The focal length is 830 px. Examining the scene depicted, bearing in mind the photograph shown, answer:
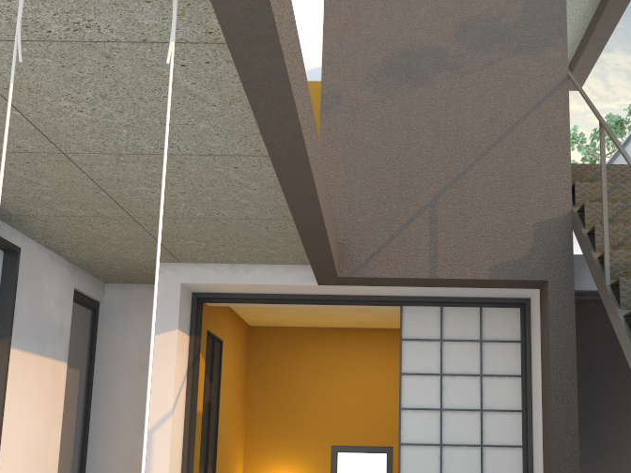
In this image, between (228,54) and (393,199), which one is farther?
(393,199)

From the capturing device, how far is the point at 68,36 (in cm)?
276

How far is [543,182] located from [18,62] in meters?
3.73

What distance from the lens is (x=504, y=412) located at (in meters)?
6.03

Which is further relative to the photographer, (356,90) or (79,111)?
(356,90)

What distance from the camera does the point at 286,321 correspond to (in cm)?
868

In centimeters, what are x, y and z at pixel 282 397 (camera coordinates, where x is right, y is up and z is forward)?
(-36, -173, 886)

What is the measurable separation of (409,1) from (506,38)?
0.75 m

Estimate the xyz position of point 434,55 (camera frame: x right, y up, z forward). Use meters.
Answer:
(0.85, 1.28, 5.95)

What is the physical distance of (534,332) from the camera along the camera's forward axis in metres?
5.92

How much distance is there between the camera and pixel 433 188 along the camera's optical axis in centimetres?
570

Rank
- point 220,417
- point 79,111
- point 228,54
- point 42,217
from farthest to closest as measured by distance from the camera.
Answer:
1. point 220,417
2. point 42,217
3. point 79,111
4. point 228,54

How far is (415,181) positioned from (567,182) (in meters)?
1.05

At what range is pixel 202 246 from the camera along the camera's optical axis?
18.0ft

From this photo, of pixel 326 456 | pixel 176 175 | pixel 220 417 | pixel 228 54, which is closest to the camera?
pixel 228 54

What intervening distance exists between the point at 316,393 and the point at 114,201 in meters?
4.79

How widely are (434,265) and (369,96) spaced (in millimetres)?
1297

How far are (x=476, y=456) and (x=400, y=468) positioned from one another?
57 centimetres

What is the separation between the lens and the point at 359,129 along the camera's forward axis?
230 inches

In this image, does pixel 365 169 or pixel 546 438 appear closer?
pixel 546 438

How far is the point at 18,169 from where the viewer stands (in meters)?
4.10

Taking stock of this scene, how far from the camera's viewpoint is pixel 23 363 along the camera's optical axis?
17.5 feet

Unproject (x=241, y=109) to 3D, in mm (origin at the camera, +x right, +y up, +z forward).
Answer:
(-283, 490, 3271)
